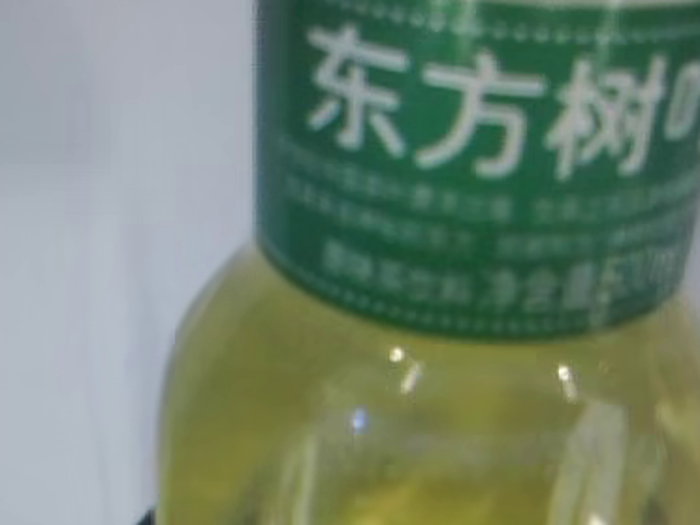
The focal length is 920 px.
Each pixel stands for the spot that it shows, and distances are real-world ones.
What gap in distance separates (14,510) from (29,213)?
80 mm

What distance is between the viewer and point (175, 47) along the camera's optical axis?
0.220 meters

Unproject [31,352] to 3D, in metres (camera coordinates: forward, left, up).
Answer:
(0.240, 0.080, -0.023)

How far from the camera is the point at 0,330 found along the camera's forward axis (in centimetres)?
23.9

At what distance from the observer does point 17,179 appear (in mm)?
230

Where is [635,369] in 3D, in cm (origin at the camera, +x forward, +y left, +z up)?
(23.5, -7.4, -2.8)

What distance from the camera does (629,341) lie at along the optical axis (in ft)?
0.769

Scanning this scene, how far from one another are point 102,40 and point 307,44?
4.7cm

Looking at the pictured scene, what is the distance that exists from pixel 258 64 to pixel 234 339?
69mm

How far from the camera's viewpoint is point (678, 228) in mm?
222

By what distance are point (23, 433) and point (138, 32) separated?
0.106m

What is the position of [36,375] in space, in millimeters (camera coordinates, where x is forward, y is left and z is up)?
(241, 79, -29)

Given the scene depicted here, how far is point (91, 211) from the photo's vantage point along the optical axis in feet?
0.756

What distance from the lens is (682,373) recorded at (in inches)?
9.15

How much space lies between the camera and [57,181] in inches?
9.02

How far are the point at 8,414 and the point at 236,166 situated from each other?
0.289 feet

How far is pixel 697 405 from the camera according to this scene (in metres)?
0.233
